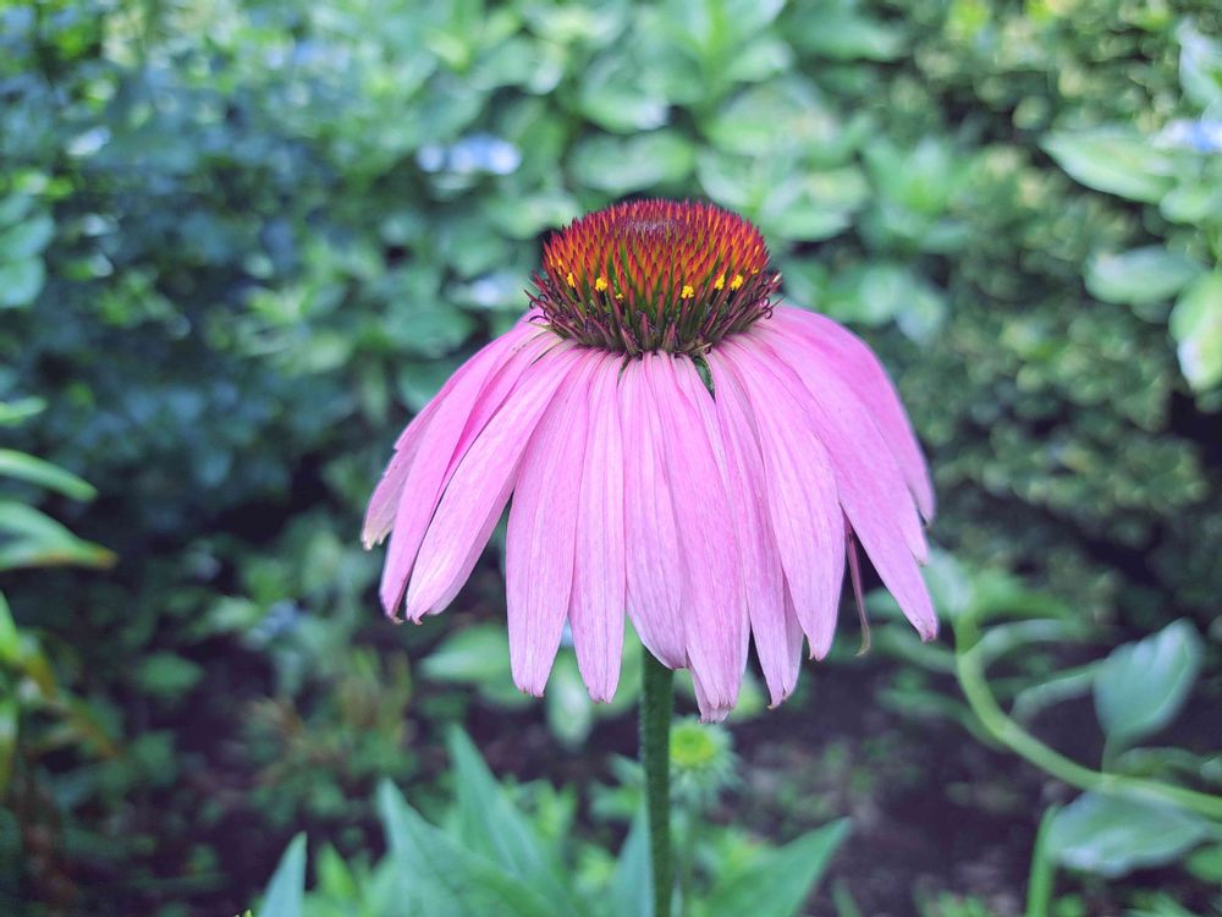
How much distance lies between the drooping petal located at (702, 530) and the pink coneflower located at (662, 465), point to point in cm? That's roughly 1.0cm.
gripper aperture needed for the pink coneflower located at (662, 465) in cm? I'd put it at 6.9cm.
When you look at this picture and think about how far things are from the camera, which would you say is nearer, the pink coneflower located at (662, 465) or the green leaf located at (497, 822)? The pink coneflower, I think.
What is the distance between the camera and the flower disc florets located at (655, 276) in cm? It's roughly 17.8cm from the lens.
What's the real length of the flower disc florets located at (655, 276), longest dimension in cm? It comes to about 3.4cm.
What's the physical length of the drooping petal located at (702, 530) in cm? Roughly 4.3cm.
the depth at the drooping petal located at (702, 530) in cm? Depth: 15.9cm.
